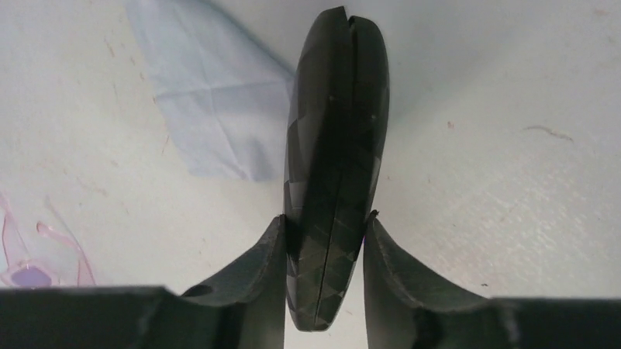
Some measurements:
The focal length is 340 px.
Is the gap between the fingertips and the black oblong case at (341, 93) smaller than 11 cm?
yes
